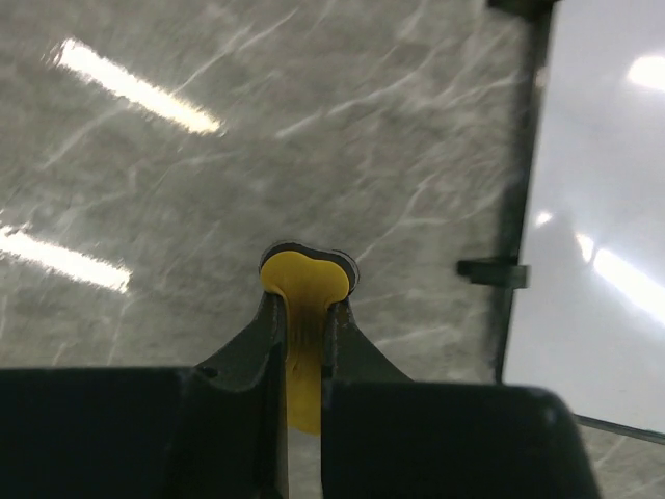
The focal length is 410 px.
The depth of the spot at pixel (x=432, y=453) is 1.3 inches.
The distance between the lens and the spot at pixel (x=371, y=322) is 9.4 inches.
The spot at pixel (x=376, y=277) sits 9.2 inches from the camera.
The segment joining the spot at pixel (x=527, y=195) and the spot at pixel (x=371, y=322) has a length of 4.5 inches.
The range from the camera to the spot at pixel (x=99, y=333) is 7.6 inches.
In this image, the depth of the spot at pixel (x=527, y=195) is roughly 8.9 inches.
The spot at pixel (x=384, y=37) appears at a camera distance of 8.1 inches.
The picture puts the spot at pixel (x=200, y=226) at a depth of 7.8 inches.
